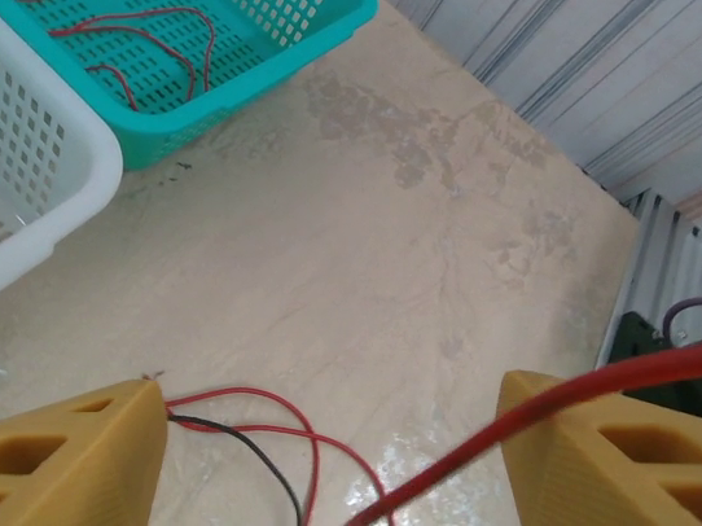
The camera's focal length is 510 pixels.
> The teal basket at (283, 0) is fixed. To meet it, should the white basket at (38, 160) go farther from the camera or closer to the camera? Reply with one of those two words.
farther
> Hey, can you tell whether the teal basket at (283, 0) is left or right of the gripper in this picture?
left
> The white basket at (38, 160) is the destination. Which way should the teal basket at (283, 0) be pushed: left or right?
left
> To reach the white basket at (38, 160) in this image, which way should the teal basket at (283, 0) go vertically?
down
